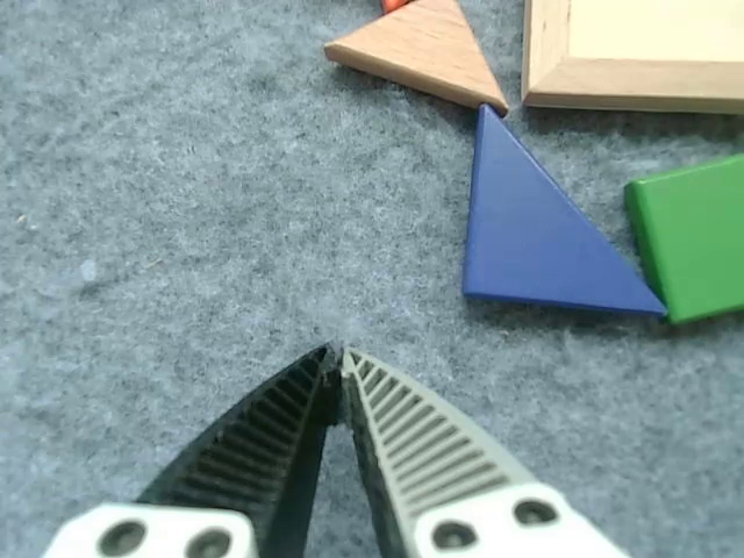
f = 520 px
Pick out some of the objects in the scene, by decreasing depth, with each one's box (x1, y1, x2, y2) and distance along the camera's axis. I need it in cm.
1. natural wood triangle block: [324, 0, 507, 115], 12.7 cm
2. wooden tray: [522, 0, 744, 113], 12.5 cm
3. blue triangle block: [463, 105, 666, 316], 12.2 cm
4. green block: [625, 155, 744, 323], 12.1 cm

